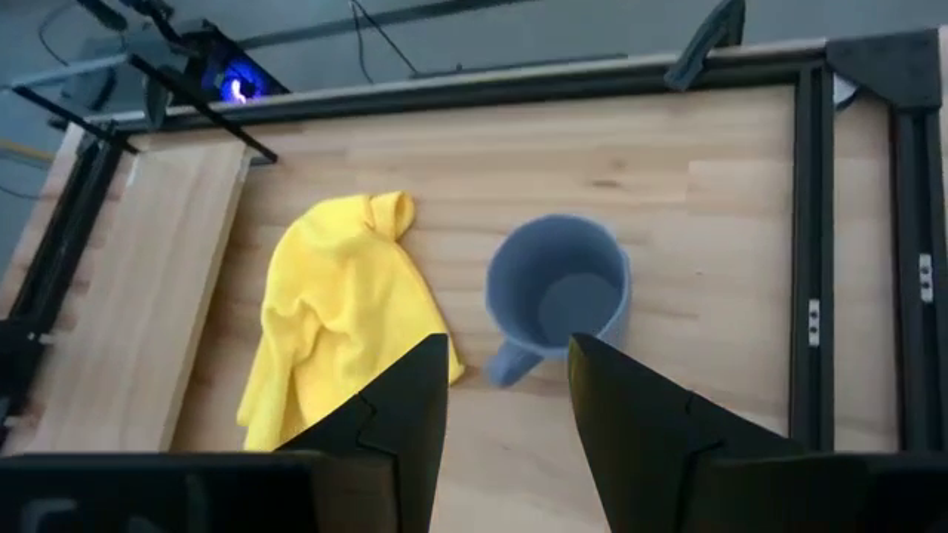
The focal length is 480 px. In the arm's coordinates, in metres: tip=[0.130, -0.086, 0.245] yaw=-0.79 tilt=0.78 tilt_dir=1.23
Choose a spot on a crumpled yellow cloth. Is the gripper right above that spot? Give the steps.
Crumpled yellow cloth: pixel (341, 320)
Going straight down, the gripper lands at: (633, 407)
Error right in the picture ≈ -0.232 m
Error up in the picture ≈ 0.074 m
Picture right, in the arm's axes = (cos(yaw), sin(yaw)) = (cos(-0.79), sin(-0.79)) = (0.704, -0.710)
Picture up, in the arm's axes = (-sin(yaw), cos(yaw)) = (0.710, 0.704)
Move = error right × picture right + error up × picture up = -0.232 × (0.704, -0.710) + 0.074 × (0.710, 0.704) = (-0.111, 0.217) m
New position = tip + move = (0.130, -0.086) + (-0.111, 0.217) = (0.019, 0.131) m
Distance to move = √((-0.111)² + 0.217²) = 0.244 m
Lined up (within 0.02 m)? 0.244 ≥ 0.02, so no
